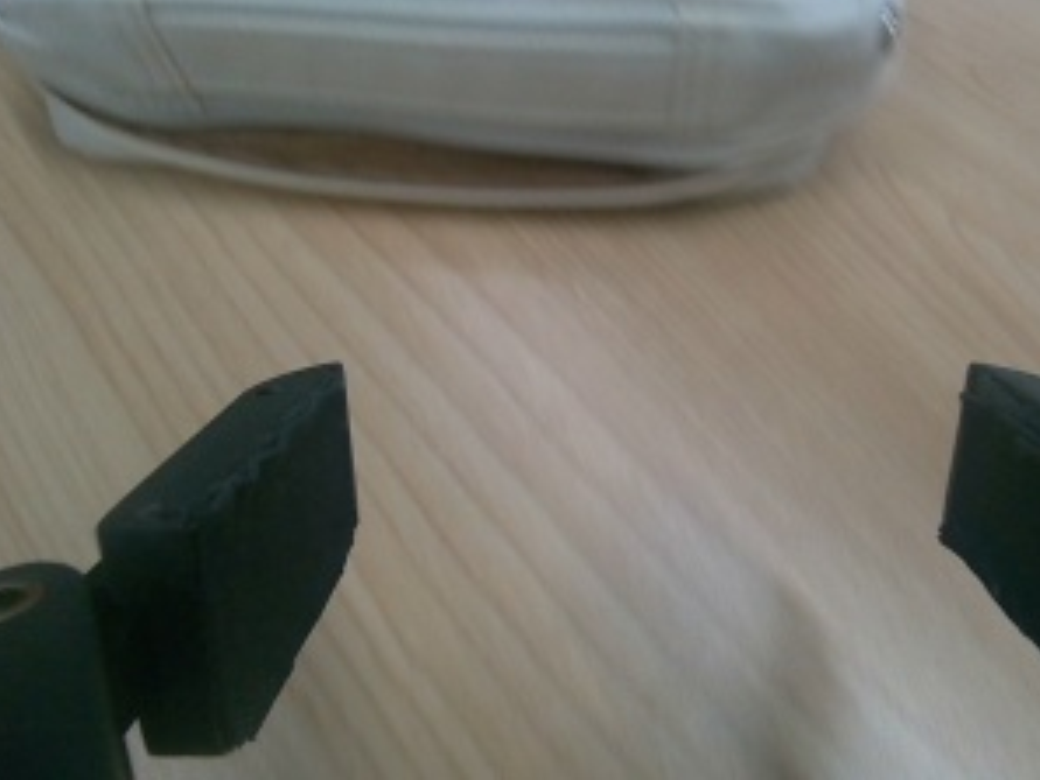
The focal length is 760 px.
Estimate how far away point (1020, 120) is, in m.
0.20
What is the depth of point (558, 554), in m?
0.14
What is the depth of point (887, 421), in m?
0.16
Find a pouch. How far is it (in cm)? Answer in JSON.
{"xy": [442, 47], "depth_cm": 16.3}
